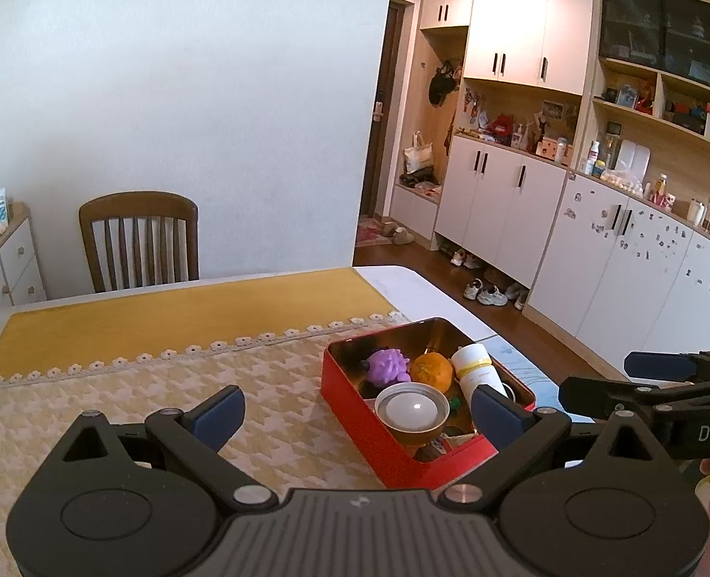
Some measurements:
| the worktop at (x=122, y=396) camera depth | 0.34 meters |
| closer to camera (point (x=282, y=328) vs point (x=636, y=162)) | point (x=282, y=328) |
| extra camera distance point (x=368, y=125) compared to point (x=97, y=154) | 0.43 meters |
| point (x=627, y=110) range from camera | 1.36 meters |
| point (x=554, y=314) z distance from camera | 1.94 meters |
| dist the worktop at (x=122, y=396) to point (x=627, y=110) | 2.30 meters |
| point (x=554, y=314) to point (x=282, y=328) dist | 1.94 meters |
